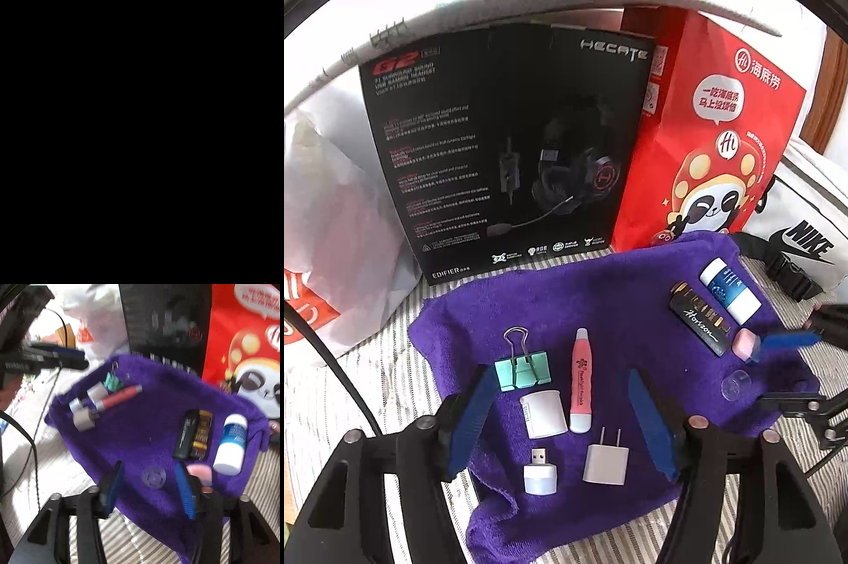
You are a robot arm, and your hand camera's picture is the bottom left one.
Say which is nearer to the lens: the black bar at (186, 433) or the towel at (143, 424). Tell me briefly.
The black bar is closer to the camera.
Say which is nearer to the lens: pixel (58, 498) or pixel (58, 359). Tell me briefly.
Pixel (58, 498) is closer to the camera.
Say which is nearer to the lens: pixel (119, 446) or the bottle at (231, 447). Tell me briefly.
The bottle at (231, 447) is closer to the camera.
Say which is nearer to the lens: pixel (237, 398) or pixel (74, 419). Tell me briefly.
Pixel (237, 398) is closer to the camera.
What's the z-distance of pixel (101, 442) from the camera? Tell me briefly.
Around 0.194 meters.
